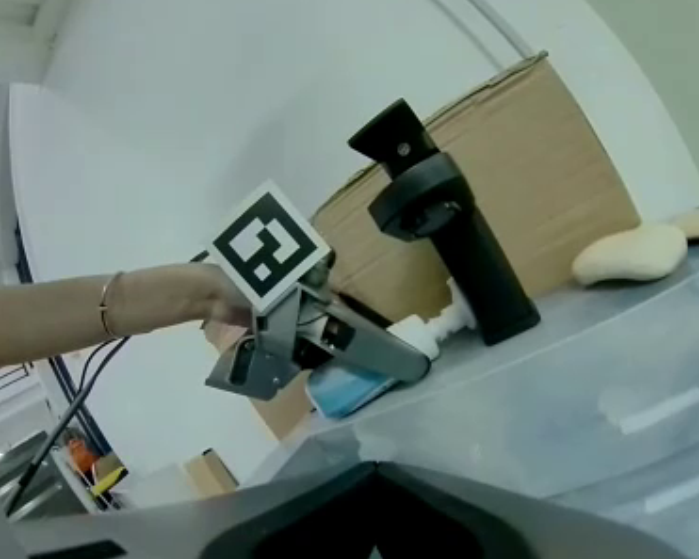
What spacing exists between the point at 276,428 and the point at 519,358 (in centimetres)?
45.1

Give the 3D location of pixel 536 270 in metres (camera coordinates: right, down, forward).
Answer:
(0.174, -0.014, 0.236)

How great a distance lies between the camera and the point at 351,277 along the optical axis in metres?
0.331

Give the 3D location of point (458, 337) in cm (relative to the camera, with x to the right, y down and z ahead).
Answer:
(10.4, 5.4, 25.3)

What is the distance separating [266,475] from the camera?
211 millimetres

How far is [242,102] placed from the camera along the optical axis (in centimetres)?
40.9

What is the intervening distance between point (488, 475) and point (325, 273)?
20.6cm

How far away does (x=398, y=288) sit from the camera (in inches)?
12.06

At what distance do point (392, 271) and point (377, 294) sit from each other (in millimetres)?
32

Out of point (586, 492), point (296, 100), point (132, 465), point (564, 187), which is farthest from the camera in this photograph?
point (132, 465)

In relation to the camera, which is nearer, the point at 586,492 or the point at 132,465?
the point at 586,492

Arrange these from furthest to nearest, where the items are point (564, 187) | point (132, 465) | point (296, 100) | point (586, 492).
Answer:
point (132, 465)
point (296, 100)
point (564, 187)
point (586, 492)

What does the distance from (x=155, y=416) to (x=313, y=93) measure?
1.031 meters

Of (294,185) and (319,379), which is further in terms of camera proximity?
(294,185)

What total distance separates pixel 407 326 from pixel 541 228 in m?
0.155

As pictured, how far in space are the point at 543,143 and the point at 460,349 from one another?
0.202m

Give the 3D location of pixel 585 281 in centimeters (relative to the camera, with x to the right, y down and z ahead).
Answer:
(17.7, -0.5, 17.5)

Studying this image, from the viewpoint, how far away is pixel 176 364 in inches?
25.04

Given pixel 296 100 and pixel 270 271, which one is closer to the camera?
pixel 270 271

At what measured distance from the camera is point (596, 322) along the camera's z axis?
13.1 centimetres

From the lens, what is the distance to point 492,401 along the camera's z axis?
0.532 ft

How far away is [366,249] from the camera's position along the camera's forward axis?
31.6 centimetres

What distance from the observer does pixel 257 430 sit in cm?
53.9
